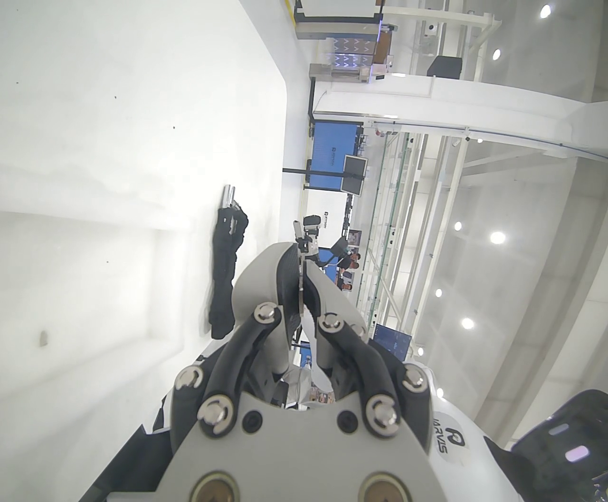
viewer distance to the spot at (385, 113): 3.45 m
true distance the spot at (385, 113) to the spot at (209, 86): 4.02 m
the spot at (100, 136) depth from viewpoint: 0.18 m
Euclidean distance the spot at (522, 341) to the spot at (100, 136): 5.58 m
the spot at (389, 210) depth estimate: 5.63 m
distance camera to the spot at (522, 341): 3.70 m
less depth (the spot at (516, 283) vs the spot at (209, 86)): The spot at (209, 86)
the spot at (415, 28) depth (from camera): 3.57 m
